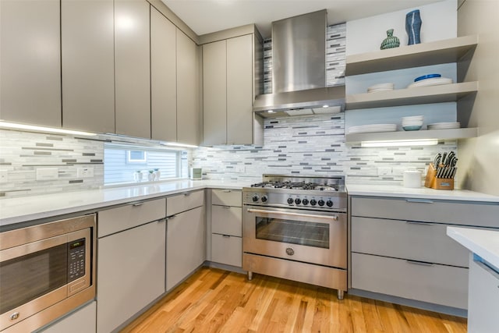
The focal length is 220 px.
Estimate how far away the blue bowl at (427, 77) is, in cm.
197.6
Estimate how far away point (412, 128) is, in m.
2.016
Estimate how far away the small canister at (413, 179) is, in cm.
202.7
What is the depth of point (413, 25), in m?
2.084
